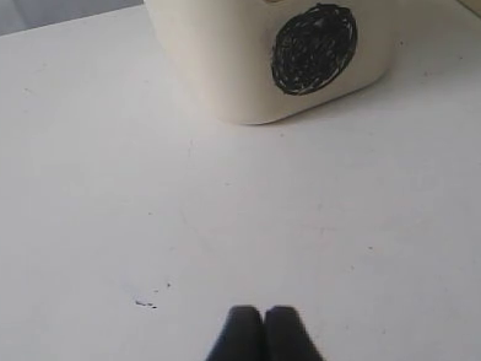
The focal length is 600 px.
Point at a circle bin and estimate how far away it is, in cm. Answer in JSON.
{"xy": [269, 43], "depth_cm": 41.4}
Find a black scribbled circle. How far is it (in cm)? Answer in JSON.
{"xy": [314, 44], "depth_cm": 42.9}
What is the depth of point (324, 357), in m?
0.29
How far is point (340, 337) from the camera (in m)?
0.30
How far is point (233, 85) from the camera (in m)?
0.44
